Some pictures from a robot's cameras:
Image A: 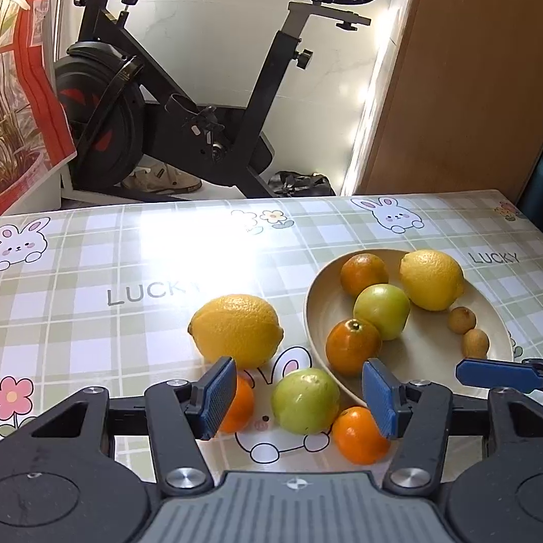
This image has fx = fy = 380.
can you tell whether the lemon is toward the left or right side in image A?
right
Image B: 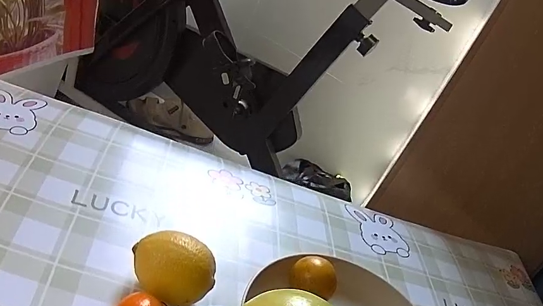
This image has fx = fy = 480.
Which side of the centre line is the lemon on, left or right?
left
